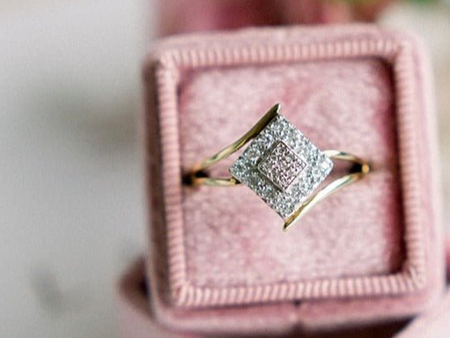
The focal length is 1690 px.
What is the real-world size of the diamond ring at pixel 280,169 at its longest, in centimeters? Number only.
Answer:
2.0
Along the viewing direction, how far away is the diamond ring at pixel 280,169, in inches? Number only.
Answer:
7.4
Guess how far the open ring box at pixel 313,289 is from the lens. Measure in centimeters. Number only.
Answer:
19.4
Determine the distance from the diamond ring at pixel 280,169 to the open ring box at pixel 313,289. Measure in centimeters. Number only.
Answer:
1.6
